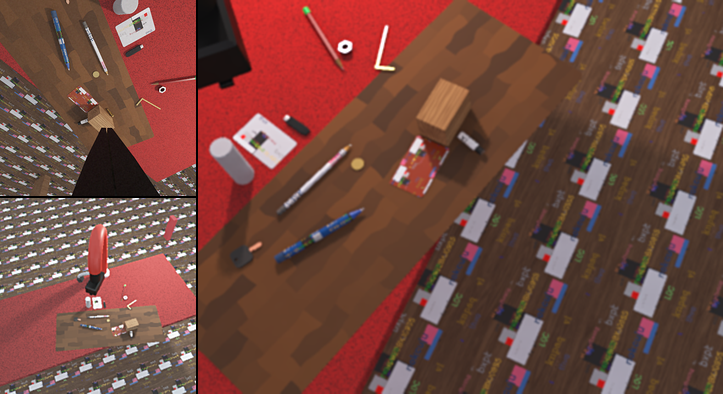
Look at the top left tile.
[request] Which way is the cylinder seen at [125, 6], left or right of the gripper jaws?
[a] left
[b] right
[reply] [b] right
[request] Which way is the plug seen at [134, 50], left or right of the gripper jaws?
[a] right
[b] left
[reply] [a] right
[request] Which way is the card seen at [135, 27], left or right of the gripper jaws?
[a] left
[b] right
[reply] [b] right
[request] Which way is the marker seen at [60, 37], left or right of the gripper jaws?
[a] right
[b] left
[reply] [b] left
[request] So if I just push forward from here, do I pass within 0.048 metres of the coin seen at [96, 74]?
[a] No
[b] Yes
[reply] [a] No
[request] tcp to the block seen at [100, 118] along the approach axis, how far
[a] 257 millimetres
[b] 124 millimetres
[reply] [a] 257 millimetres
